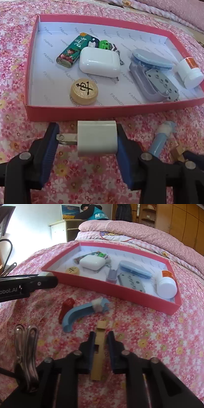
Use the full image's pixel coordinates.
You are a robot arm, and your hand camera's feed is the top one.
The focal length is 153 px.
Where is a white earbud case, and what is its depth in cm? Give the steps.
Position in the image: (100, 65)
Opposite edges: (79, 58), (120, 65)
Apparent size = √((120 − 79)² + (65 − 58)²) = 42 px
Actual size ≈ 5.4 cm
Distance from the camera = focal length × actual size / apparent size = 153 × 5.4 / 42 = 19.7 cm
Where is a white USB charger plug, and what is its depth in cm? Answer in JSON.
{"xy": [98, 138], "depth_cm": 10.1}
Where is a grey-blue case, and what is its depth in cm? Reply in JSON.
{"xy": [152, 71], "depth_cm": 22.1}
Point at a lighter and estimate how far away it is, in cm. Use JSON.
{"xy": [74, 52], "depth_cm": 20.4}
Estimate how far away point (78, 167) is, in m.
0.13
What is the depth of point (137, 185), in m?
0.06
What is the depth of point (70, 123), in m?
0.16
